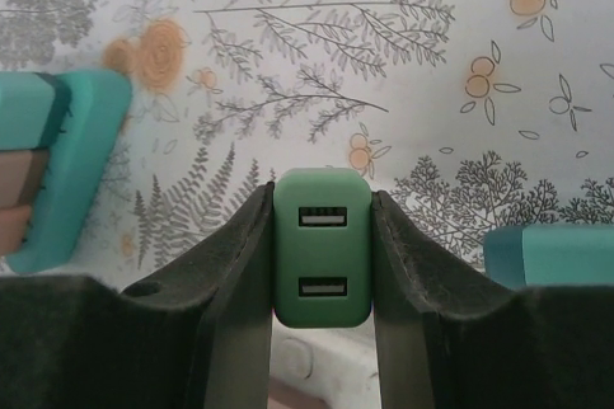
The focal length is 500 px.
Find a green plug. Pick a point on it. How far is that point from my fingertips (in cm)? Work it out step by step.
Where the fingertips would meet: pixel (325, 202), depth ≈ 14.9 cm
Green plug: pixel (322, 267), depth ≈ 12.1 cm
Forward = object depth - fingertip depth = 12.1 - 14.9 = -2.8 cm
Right of the fingertips ≈ -0.1 cm
Down from the fingertips ≈ 1.2 cm
Total distance = √(forward² + right² + down²) = √((-2.8)² + (-0.1)² + 1.2²) = 3.0 cm
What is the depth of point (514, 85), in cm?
19.2
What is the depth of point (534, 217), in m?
0.187
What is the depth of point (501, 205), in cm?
19.3
